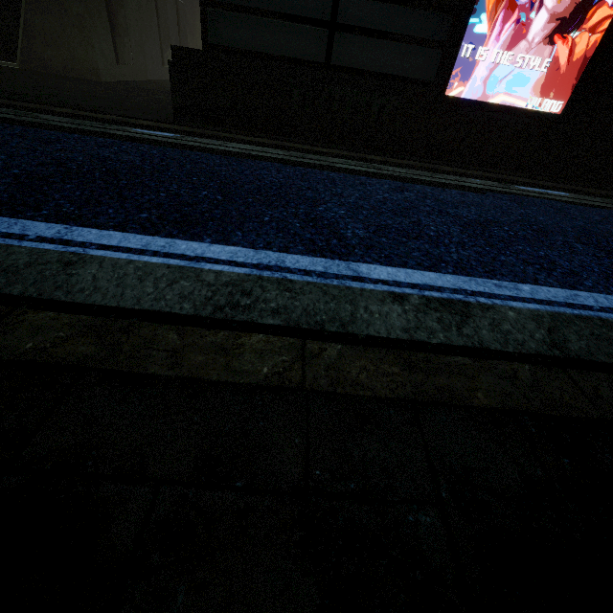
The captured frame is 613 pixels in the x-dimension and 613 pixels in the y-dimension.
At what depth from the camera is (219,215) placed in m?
2.43

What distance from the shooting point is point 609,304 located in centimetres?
211

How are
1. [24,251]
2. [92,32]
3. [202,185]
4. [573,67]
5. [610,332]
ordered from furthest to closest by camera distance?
[92,32], [573,67], [202,185], [610,332], [24,251]

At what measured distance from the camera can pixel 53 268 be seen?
1.60m

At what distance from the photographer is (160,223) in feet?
7.12

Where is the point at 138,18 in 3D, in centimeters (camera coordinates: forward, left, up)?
(988, 542, 927)

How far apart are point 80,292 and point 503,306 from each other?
2367 millimetres

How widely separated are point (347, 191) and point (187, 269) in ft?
7.50

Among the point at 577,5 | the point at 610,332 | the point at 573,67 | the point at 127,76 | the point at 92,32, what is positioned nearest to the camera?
the point at 610,332

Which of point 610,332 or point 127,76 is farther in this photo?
point 127,76

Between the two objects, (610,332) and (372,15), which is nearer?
(610,332)

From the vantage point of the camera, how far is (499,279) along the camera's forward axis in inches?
86.0

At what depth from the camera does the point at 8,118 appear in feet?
13.1

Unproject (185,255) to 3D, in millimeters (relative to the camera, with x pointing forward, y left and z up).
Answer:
(1876, 742, 314)

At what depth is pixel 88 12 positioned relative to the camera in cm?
773

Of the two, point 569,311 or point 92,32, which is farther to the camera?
point 92,32

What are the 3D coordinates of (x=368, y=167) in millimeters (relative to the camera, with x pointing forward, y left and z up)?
(4543, -916, 2066)

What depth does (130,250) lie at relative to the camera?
184 cm

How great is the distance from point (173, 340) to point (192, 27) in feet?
62.4

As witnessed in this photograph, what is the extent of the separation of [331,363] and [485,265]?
1.72 metres

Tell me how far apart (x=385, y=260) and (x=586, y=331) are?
1.24 metres

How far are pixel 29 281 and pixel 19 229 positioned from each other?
0.60m

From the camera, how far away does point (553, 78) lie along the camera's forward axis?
479 centimetres
